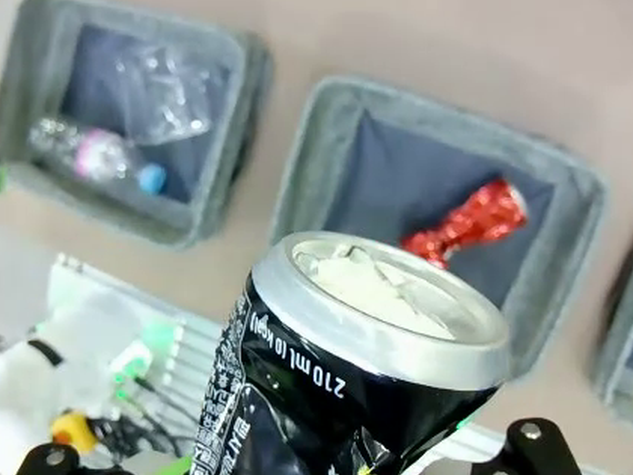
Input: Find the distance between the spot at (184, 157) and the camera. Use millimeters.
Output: Depth: 595 mm.
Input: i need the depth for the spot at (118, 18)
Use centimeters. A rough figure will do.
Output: The camera is 56 cm from the spot at (118, 18).
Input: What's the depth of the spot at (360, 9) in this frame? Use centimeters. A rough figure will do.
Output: About 53 cm.
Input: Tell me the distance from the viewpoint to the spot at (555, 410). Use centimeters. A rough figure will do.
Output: Maybe 57 cm.
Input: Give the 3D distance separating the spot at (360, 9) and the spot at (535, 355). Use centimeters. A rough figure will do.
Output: Approximately 38 cm.
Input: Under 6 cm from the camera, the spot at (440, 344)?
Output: nope
